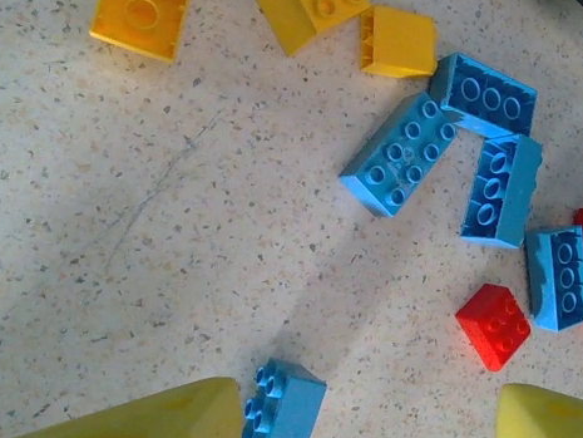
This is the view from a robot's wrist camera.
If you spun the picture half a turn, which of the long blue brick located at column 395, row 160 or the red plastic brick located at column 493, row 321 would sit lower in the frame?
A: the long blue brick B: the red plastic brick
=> A
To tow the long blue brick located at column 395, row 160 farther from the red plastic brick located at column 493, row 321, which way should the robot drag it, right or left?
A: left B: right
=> A
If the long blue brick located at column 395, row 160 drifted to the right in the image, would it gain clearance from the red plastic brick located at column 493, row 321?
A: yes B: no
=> B
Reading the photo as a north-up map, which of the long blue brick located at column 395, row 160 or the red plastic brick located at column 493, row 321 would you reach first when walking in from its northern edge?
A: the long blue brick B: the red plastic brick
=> A
